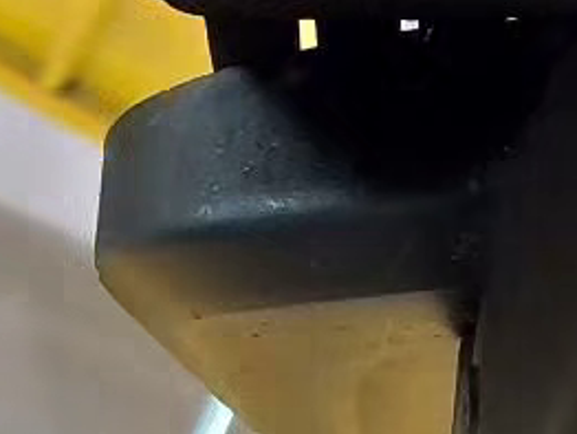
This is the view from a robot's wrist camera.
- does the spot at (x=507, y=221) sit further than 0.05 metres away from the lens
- Yep
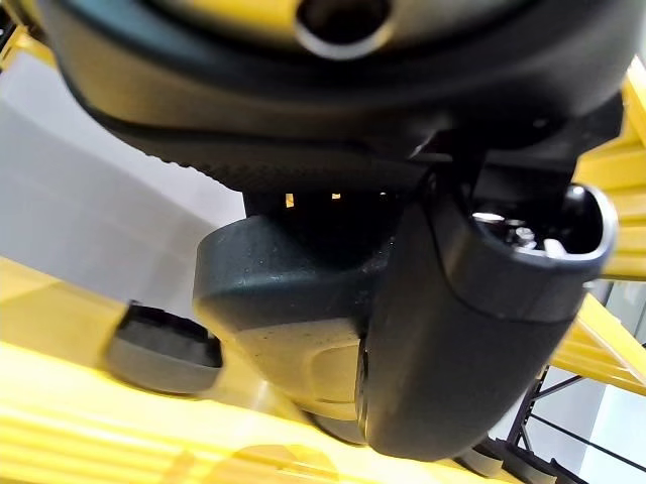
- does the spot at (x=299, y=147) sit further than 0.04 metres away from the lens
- Yep
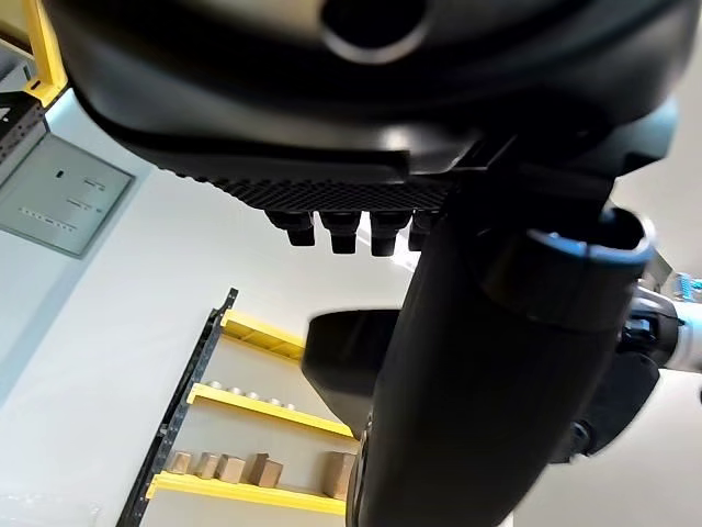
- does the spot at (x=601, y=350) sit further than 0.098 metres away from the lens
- Nope
